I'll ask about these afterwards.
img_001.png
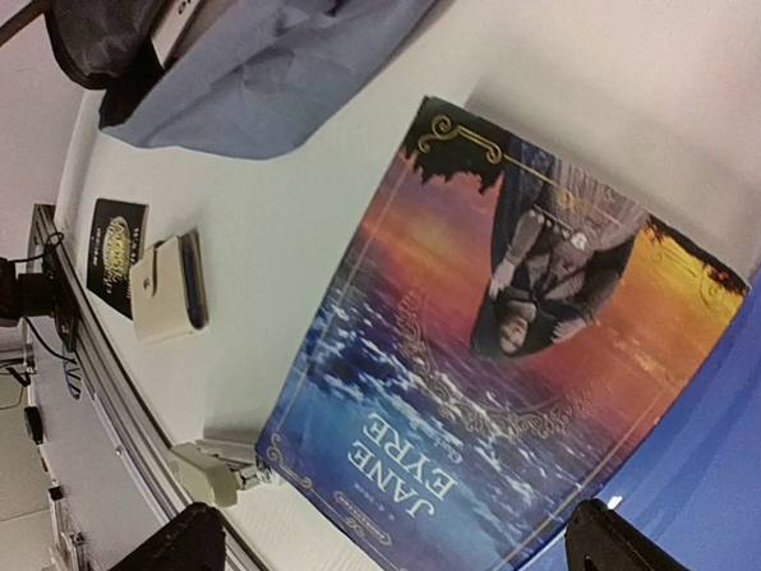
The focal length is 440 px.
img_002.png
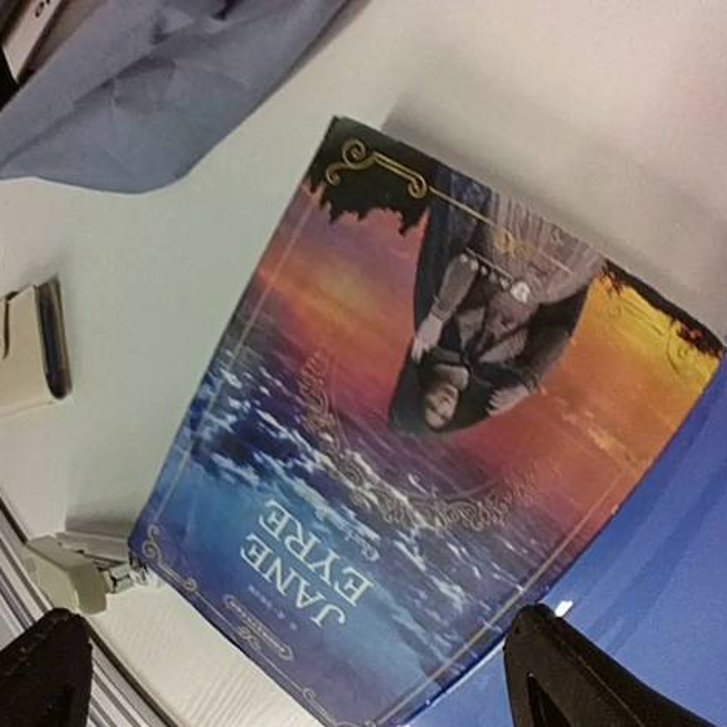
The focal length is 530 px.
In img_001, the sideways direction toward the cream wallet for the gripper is left.
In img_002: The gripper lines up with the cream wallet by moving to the left.
